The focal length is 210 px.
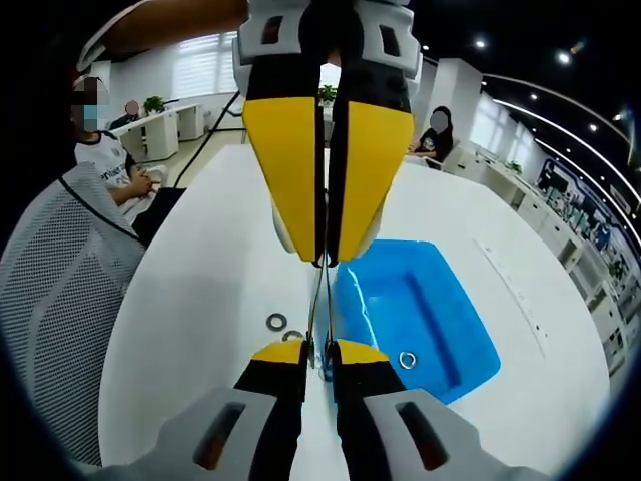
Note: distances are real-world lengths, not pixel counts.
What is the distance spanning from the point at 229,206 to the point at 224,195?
0.041m

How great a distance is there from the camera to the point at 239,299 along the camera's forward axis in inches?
7.64

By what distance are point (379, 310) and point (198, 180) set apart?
0.406m

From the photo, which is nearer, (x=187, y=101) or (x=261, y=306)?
(x=261, y=306)

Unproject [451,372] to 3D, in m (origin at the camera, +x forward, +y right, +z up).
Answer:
(0.153, 0.127, -0.126)

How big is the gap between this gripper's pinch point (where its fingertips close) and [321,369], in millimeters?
50

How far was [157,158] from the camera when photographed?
237.7 cm

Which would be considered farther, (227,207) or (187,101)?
(187,101)

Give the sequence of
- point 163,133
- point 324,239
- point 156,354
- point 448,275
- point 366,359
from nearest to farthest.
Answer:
1. point 324,239
2. point 366,359
3. point 156,354
4. point 448,275
5. point 163,133

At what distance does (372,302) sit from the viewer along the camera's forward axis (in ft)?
0.704

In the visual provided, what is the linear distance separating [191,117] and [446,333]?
438.5cm

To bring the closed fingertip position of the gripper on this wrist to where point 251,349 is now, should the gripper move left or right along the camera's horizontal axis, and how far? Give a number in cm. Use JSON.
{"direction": "left", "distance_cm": 6.4}

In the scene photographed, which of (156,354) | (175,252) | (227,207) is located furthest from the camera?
(227,207)

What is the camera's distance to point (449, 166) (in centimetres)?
322.6

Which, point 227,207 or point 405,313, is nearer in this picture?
point 405,313

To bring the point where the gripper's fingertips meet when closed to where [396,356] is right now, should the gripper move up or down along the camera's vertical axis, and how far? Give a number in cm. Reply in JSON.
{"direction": "down", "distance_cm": 4.1}

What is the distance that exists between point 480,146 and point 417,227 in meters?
5.254

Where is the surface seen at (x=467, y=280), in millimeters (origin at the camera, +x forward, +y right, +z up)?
(266, 221, -54)

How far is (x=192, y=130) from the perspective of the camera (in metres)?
2.997

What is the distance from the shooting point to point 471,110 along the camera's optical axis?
289.8 cm

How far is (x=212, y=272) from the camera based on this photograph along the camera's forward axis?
0.212 meters

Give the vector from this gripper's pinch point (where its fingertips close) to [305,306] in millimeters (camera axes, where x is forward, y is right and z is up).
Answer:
(77, -20, 1)

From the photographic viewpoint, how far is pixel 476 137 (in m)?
3.377

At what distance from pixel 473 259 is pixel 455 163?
12.856 feet

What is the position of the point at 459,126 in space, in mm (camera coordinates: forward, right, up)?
(3159, 2783, 2404)

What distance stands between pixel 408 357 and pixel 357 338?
6.2 centimetres

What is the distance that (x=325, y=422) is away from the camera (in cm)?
11.9
